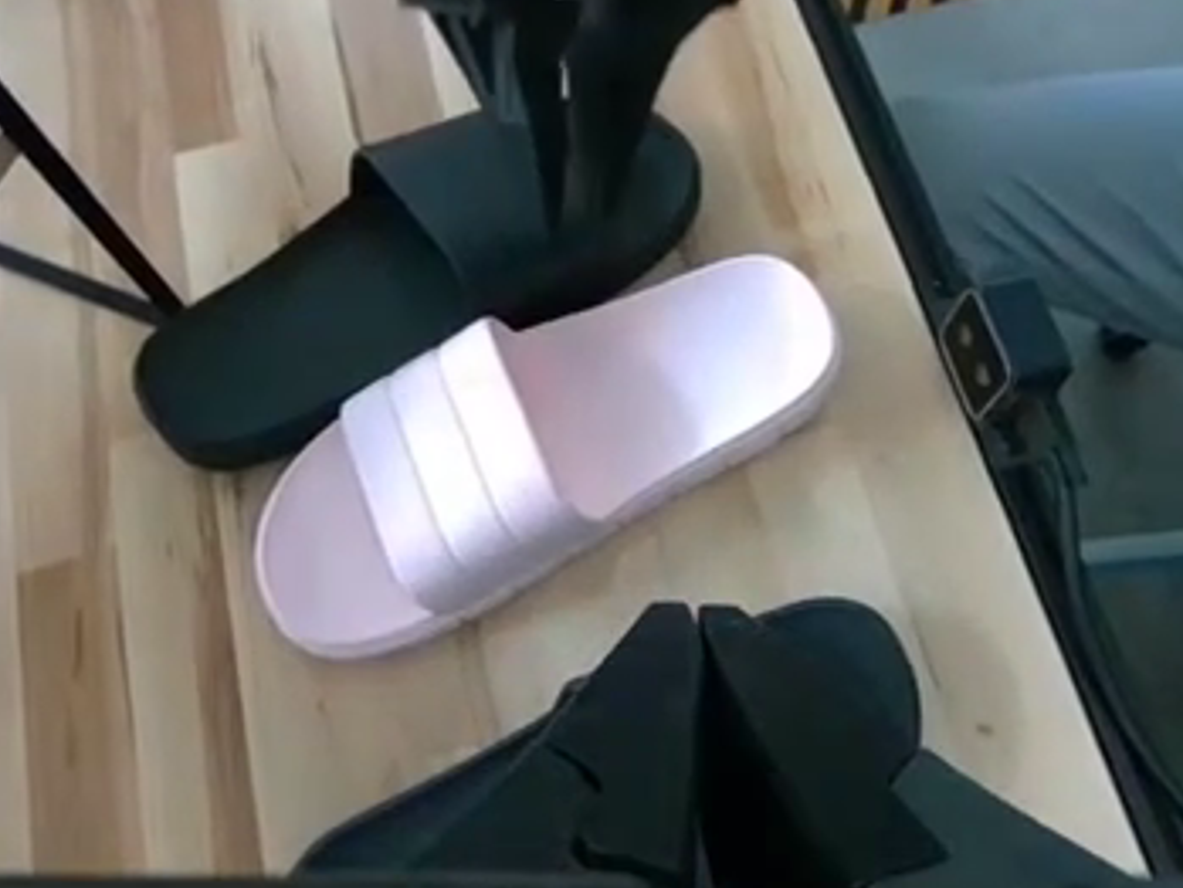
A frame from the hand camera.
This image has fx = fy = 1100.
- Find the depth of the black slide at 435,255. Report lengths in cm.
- ~47.3 cm
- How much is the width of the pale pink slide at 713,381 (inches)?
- ~3.8 in
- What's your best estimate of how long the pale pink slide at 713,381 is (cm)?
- ~25.1 cm
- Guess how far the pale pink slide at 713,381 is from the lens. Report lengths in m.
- ~0.447 m
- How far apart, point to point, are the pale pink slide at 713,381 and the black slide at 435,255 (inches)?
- ~5.2 in
